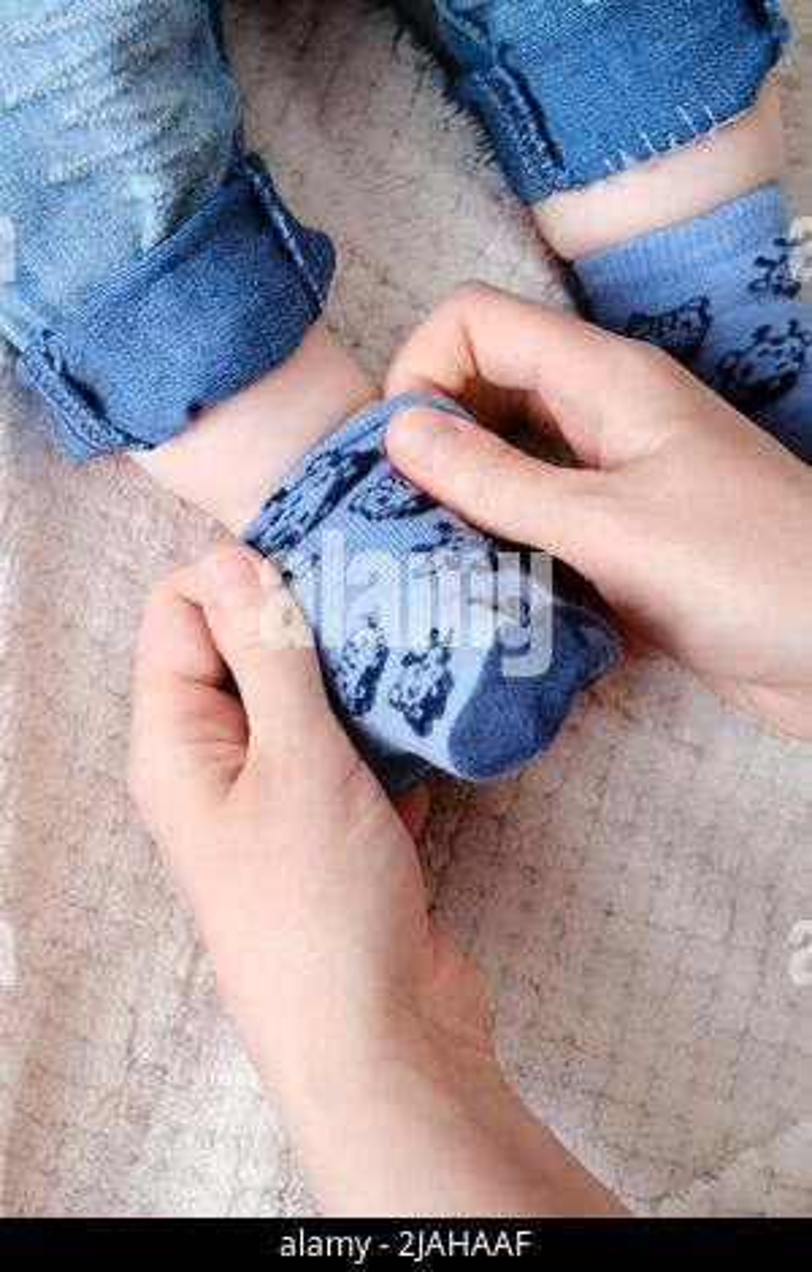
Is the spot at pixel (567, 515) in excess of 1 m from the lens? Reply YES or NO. NO
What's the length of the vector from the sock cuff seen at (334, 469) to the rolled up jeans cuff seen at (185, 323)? About 0.054 m
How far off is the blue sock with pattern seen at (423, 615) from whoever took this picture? About 0.571 m
